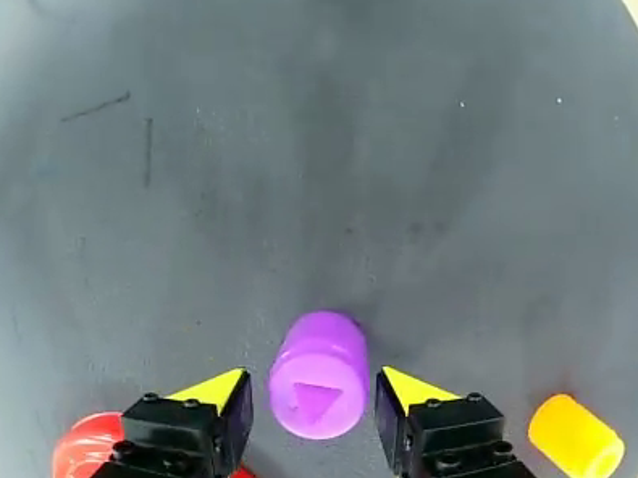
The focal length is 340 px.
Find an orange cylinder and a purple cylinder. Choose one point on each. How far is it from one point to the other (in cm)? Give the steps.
Orange cylinder: at (575, 440), depth ≈ 10.5 cm
Purple cylinder: at (320, 367), depth ≈ 9.2 cm
Gap across the image ≈ 12.5 cm
Depth gap = 10.5 − 9.2 = 1.3 cm
Total distance = √(gap across the image² + depth gap²) = √(12.5² + 1.3²) = 12.6 cm
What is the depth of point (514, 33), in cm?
12.9
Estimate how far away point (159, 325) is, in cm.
14.7
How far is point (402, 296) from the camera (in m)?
0.14
